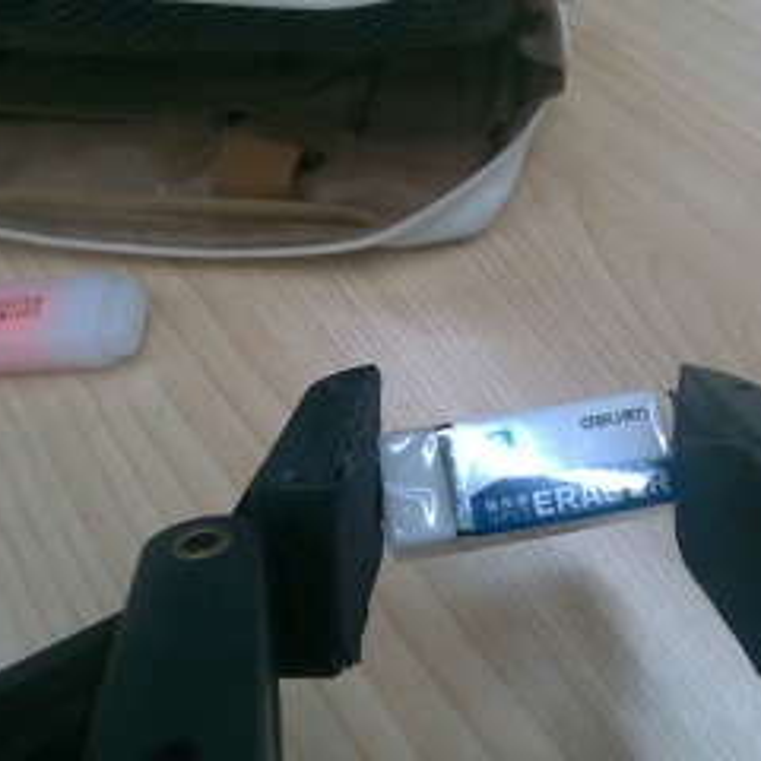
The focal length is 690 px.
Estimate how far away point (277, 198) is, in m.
0.193
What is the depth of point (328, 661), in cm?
7.1
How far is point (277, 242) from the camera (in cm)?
19.0
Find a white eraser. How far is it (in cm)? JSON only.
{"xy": [534, 467], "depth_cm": 8.5}
